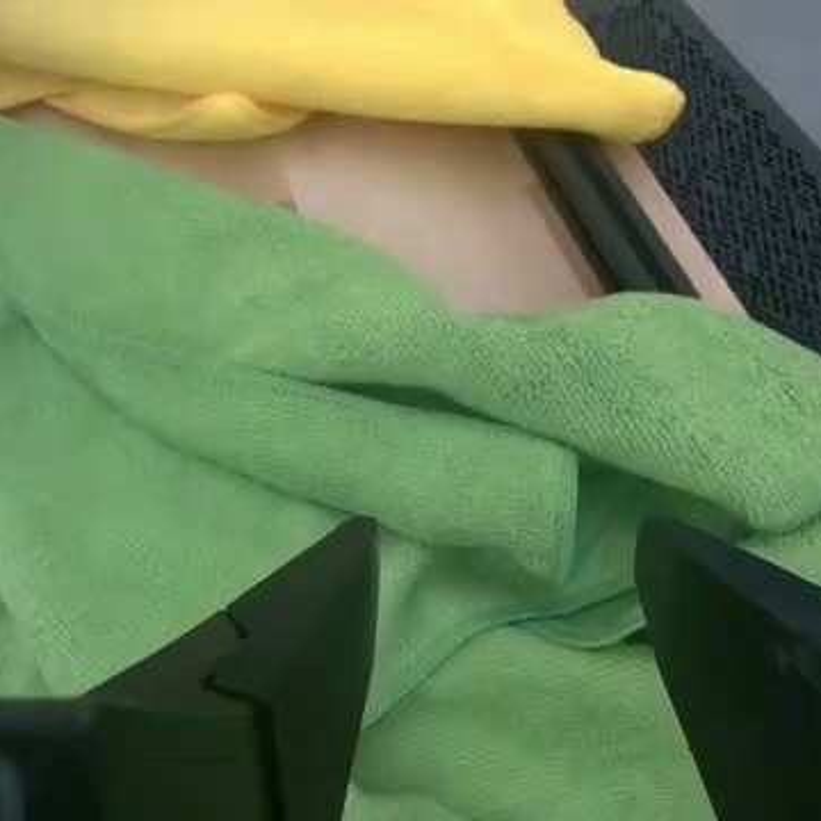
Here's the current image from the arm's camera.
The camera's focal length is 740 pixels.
Operator: To get my fingers lined up with the yellow towel at (174, 69), which way and how far do I move sideways?
[1] left 4.5 inches [2] right 4.5 inches
Robot: [1] left 4.5 inches
Operator: To get my fingers lined up with the green towel at (204, 386), which way and how far do I move sideways?
[1] right 3.2 inches [2] left 3.2 inches
Robot: [2] left 3.2 inches
Operator: How much approach distance remains between the fingertips and the green towel at (204, 386)?
[1] 1.1 inches [2] 2.2 inches [3] 9.3 inches [4] 4.5 inches
Robot: [4] 4.5 inches
Operator: Vertically, in the tool's frame, how far is it from the tool tip's line to the yellow towel at (174, 69)?
[1] up 3.2 inches [2] down 3.2 inches
Robot: [1] up 3.2 inches
Operator: How far ahead along the tool axis is the yellow towel at (174, 69) from the TCP?
[1] 8.5 inches [2] 14.4 inches
Robot: [1] 8.5 inches
